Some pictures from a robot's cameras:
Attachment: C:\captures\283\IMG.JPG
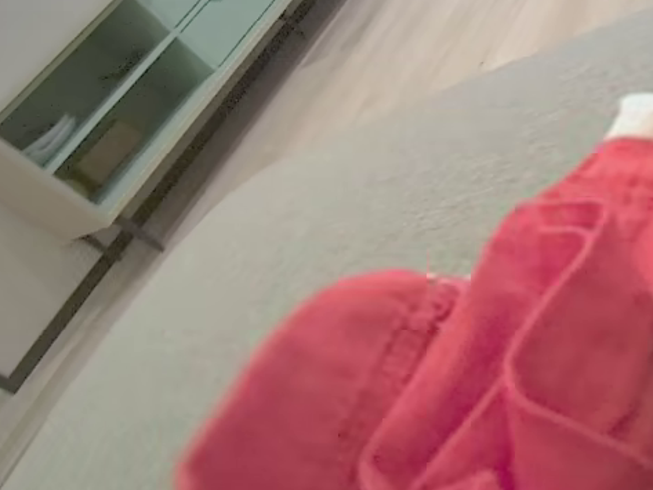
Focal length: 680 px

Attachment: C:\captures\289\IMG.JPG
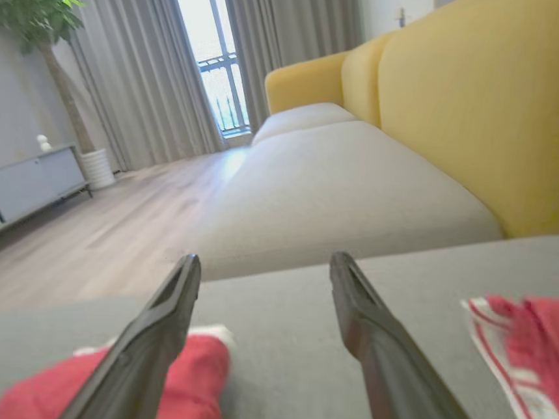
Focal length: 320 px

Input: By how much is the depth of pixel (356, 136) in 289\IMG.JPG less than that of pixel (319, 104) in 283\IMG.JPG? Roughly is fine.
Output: 77 centimeters.
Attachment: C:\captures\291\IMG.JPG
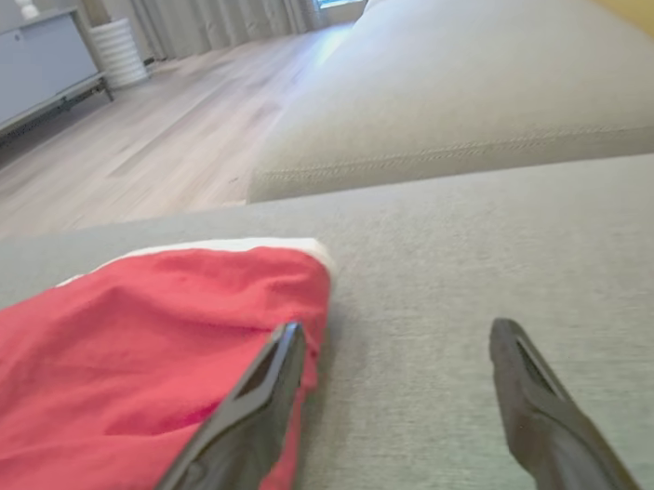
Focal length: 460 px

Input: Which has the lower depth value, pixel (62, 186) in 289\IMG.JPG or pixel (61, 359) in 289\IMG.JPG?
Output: Pixel (61, 359) in 289\IMG.JPG.
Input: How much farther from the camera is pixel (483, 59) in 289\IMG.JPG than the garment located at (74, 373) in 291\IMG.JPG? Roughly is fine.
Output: 39 centimeters.
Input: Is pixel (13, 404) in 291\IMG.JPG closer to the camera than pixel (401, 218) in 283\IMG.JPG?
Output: Yes.
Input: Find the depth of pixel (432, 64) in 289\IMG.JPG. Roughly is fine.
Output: 81 centimeters.
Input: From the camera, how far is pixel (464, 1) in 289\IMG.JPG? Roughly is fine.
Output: 73 centimeters.
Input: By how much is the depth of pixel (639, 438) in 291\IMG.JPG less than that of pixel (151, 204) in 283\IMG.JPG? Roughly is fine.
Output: 215 centimeters.
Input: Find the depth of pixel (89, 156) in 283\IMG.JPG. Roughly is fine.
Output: 207 centimeters.
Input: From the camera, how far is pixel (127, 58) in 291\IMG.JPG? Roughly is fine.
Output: 313 centimeters.
